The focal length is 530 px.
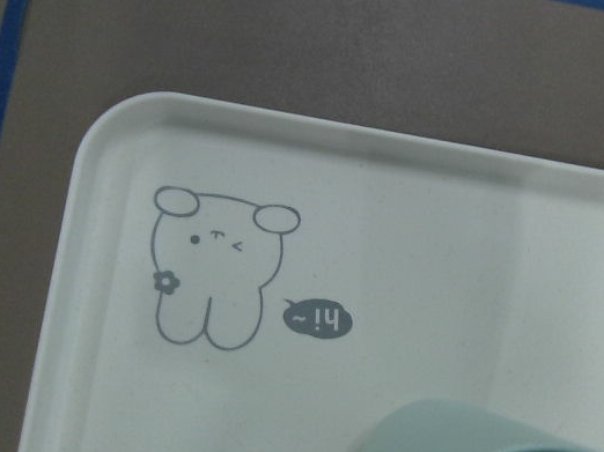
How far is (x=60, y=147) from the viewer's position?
22.3 centimetres

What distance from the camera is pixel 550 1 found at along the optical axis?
230 millimetres

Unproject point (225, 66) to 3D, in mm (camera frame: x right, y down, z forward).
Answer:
(-32, -66, 226)

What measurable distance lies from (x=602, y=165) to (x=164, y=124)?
0.186 metres

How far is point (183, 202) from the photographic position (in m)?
0.220

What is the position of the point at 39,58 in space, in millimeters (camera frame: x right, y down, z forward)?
(-107, -69, 224)

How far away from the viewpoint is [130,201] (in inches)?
8.61

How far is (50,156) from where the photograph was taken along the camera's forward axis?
0.222 m

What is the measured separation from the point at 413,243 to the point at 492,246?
0.033 m

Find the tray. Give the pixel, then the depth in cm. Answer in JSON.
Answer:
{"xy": [413, 253], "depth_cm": 22.1}

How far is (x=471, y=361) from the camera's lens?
0.219 m

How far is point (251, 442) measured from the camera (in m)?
0.215

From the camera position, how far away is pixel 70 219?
0.696ft

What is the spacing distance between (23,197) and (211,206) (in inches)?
2.99
